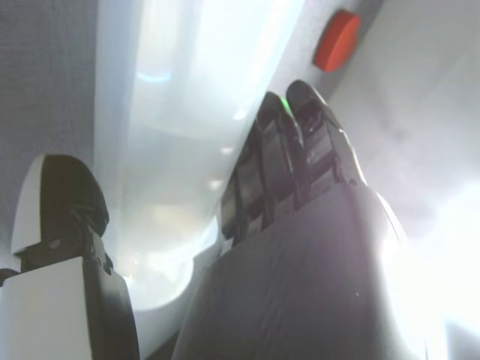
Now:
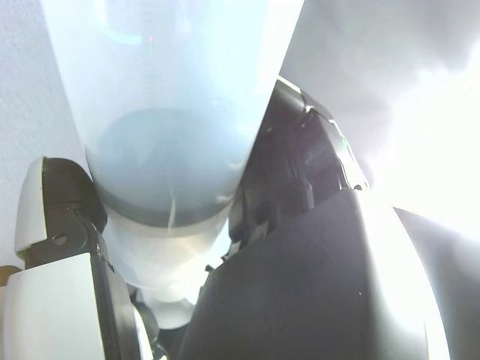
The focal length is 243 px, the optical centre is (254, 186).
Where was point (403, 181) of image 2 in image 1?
[437, 279]
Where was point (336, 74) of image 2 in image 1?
[387, 178]
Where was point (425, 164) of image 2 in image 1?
[459, 265]
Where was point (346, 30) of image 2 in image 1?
[401, 146]
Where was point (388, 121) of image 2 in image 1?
[429, 223]
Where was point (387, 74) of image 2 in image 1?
[433, 185]
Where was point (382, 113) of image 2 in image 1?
[424, 216]
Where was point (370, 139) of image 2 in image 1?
[411, 236]
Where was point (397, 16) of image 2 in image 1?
[447, 144]
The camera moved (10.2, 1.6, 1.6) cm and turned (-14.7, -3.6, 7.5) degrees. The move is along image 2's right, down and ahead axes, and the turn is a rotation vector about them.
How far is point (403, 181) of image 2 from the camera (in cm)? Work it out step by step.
Same point in image 1: (437, 279)
Lens distortion: small
With the camera's turn undone = (437, 279) rotated by (14.7, 3.6, -7.5) degrees = (459, 191)
Disparity in x = 459 − 403 = 56 px
Pixels from centre = 459 − 254 = 205 px
Depth = (focal length × move right − pixels from centre × move ahead) / disparity = (243 × 10.2 − 205 × 1.6) / 56 = (2478.6 − 328) / 56 = 2150.6 / 56 = 38.4 cm
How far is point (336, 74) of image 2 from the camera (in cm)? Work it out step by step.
Same point in image 1: (387, 178)
Lens distortion: small
With the camera's turn undone = (387, 178) rotated by (14.7, 3.6, -7.5) degrees = (409, 92)
Disparity in x = 409 − 336 = 73 px
Pixels from centre = 409 − 254 = 155 px
Depth = (focal length × move right − pixels from centre × move ahead) / disparity = (243 × 10.2 − 155 × 1.6) / 73 = (2478.6 − 248) / 73 = 2230.6 / 73 = 30.6 cm
